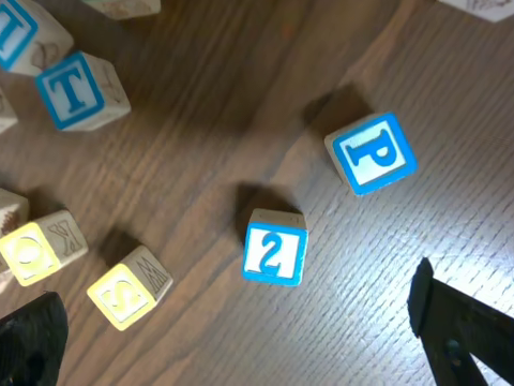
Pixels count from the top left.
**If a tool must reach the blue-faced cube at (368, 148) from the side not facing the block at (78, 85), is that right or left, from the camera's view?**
Right

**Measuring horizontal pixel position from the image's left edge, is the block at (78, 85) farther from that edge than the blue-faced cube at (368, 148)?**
No

